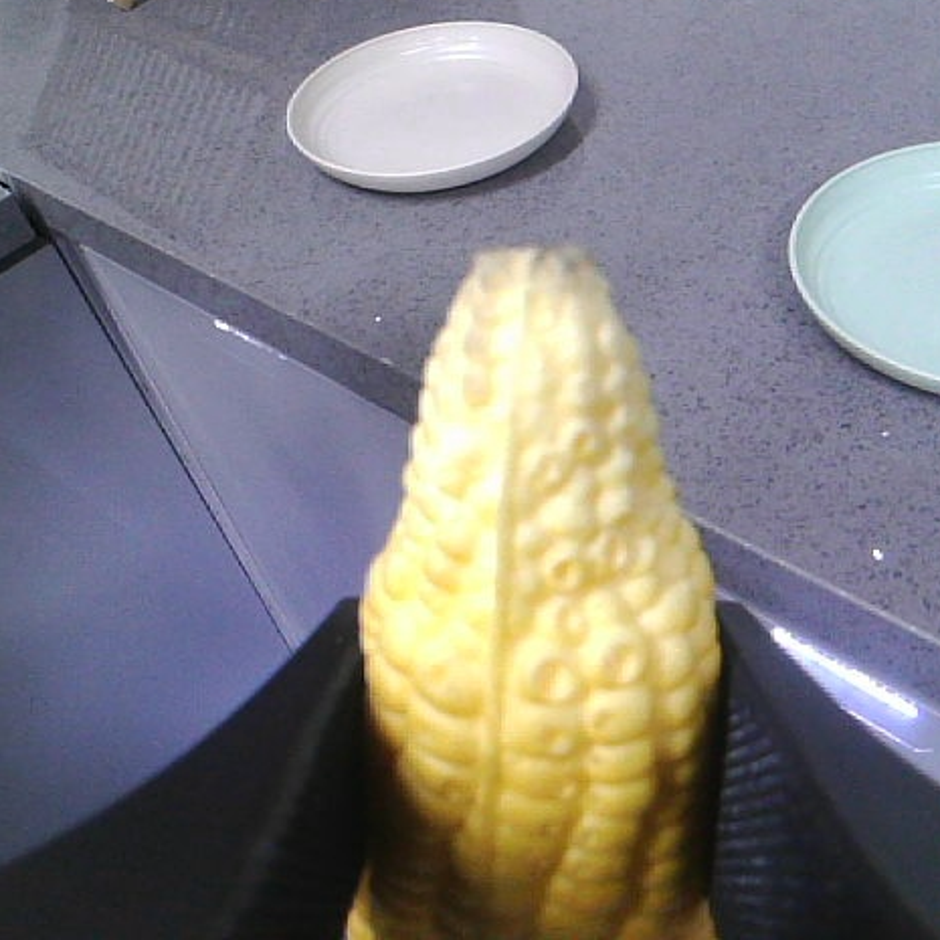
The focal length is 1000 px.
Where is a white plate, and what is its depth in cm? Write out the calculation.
Pixel: (435, 102)
Endpoints: (287, 137), (578, 79)
Span in pixels = √((578 − 287)² + (137 − 79)²) = 297 px
Physical span ≈ 20.3 cm
Depth = focal length × physical span / span in pixels = 1000 × 20.3 / 297 = 68.4 cm
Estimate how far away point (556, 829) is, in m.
0.089
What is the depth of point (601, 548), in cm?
9.1
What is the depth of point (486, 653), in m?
0.088
